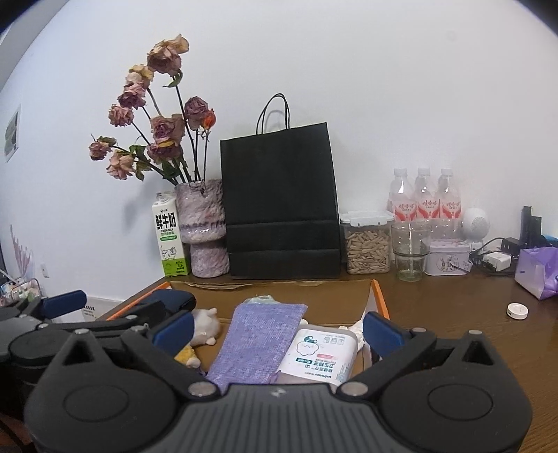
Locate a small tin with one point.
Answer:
[448,258]

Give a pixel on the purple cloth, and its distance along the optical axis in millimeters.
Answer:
[258, 338], 283 millimeters

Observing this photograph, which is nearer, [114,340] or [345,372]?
[114,340]

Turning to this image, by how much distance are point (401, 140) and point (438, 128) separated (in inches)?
4.57

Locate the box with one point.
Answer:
(279, 284)

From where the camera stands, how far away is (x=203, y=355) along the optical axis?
0.328 metres

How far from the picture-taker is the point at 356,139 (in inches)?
22.89

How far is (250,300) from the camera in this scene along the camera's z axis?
344 mm

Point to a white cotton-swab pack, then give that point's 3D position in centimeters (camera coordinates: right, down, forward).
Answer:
(319, 355), at (3.7, 9.6, 22.5)

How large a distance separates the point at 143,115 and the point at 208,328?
0.754 metres

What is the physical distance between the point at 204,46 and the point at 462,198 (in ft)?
2.831

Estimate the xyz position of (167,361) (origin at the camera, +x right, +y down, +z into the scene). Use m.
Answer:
(-0.033, 0.032, 0.066)

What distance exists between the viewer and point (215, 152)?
2.213 ft

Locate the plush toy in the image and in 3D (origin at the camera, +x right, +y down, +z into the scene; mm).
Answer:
(206, 327), at (-103, 106, 343)

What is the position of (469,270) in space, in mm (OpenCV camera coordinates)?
(421, 42, 462)

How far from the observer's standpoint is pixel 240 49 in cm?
57.1

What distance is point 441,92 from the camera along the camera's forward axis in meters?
0.481

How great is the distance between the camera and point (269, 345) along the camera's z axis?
0.860 feet

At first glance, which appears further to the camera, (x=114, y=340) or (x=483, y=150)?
(x=483, y=150)

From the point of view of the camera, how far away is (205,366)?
12.02 inches

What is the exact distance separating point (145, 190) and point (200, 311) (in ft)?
1.982

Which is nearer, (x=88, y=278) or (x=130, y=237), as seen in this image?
(x=130, y=237)
